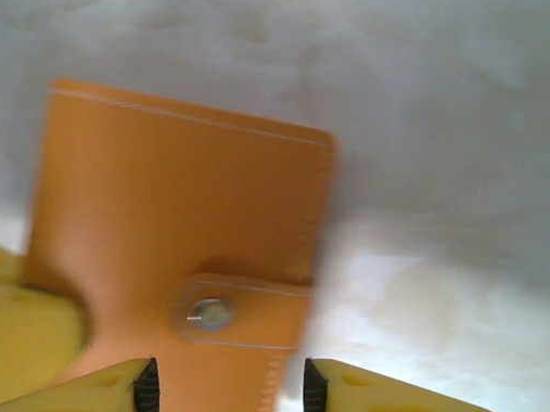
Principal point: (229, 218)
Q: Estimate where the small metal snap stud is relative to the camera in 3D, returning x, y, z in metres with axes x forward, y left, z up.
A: (0.117, 0.005, -0.026)
